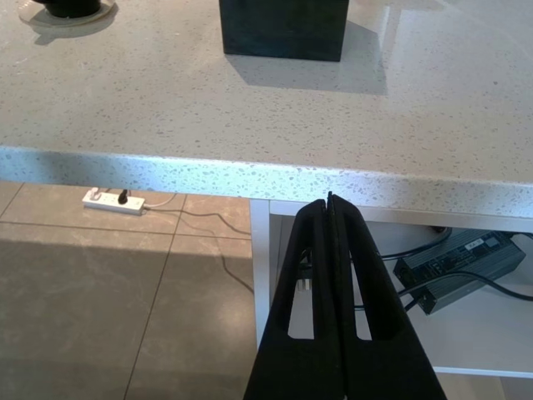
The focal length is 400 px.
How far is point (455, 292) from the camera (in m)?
0.649
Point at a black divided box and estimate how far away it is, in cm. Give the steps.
Position in the image: (283, 29)
Edge pixels: (222, 30), (344, 30)
Size in pixels = 344 - 222 = 122 px
Real size ≈ 12.0 cm
Distance = focal length · real size / size in pixels = 400 · 12.0 / 122 = 39.3 cm
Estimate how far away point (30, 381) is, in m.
1.064
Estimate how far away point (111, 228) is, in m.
1.365
